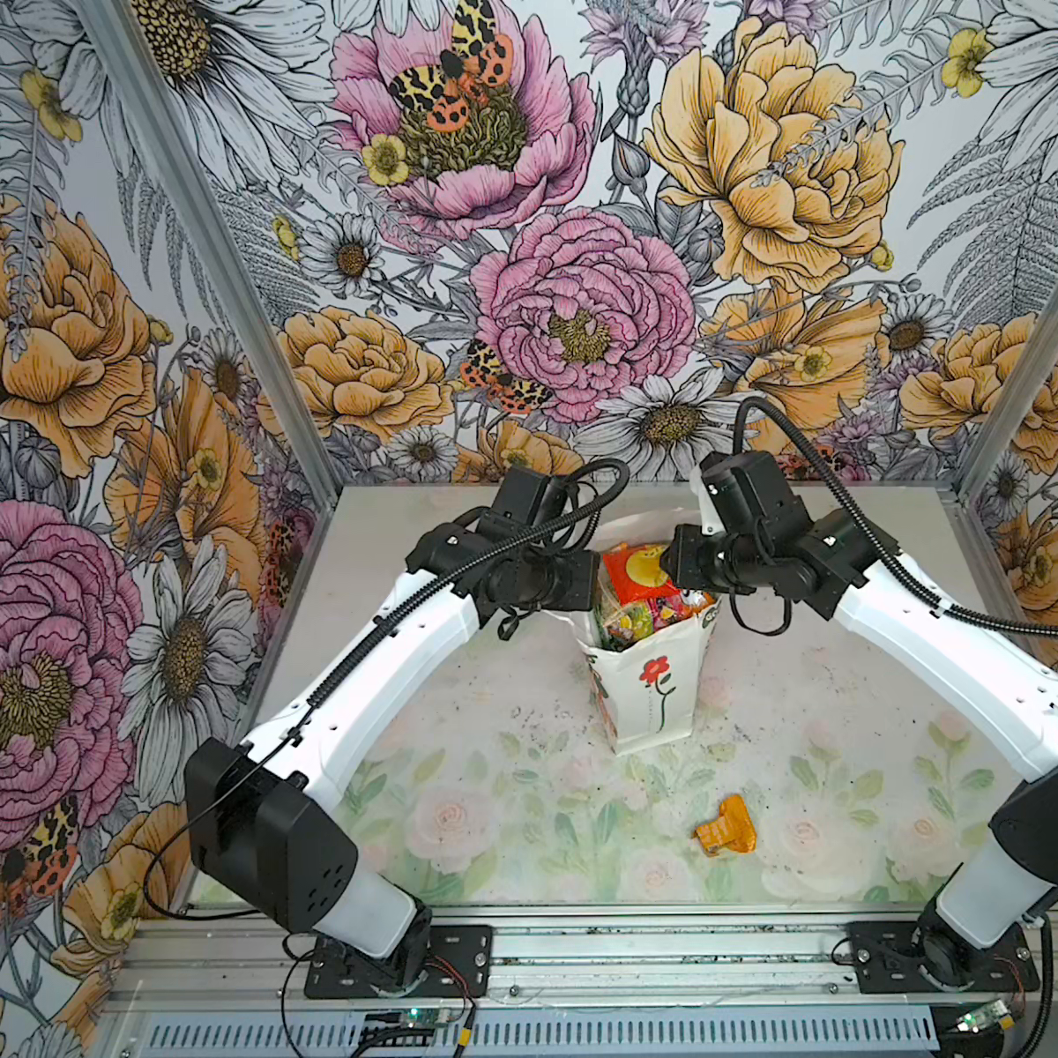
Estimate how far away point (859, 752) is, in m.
0.918
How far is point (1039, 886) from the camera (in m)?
0.523
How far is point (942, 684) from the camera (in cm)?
50.1
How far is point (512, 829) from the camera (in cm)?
84.9
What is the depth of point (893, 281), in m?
0.976
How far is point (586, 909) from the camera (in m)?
0.806
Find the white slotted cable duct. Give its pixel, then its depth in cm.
(893, 1029), 72.3 cm
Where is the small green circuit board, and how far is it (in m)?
(974, 1020), 0.729 m
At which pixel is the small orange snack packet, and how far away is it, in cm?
(733, 830), 83.8 cm
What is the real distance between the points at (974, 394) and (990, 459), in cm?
14.3
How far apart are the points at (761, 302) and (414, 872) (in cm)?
90.7
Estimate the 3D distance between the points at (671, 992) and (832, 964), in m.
0.183
